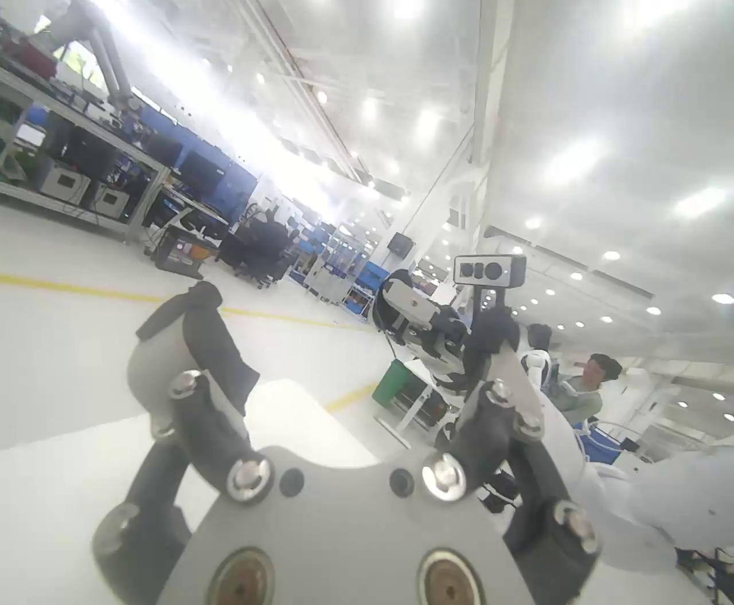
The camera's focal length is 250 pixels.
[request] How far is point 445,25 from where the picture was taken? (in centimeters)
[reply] 591.2
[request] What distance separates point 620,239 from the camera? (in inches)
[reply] 289.3
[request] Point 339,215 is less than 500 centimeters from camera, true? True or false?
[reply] False.
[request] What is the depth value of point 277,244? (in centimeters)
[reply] 442.3
